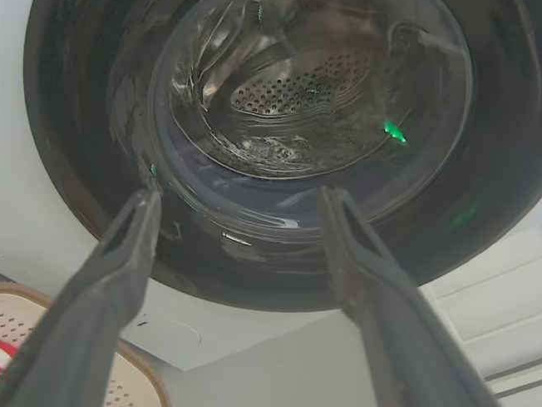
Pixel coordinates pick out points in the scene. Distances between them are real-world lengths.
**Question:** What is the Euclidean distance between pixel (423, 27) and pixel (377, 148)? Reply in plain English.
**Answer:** Around 6.0 inches.

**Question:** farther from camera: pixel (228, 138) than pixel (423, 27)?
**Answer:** yes

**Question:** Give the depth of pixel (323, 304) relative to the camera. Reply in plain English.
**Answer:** Its depth is about 20.9 inches.

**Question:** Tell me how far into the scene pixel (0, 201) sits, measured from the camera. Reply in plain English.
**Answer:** It's roughly 18.2 inches from the lens.

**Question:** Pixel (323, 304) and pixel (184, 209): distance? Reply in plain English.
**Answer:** 8.5 inches or so.

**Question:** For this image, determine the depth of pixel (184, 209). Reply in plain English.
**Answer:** Pixel (184, 209) sits about 18.0 inches away.

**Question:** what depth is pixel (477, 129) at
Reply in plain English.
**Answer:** The depth is 15.8 inches.

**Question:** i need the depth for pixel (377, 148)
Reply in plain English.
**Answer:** Estimated at 18.7 inches.

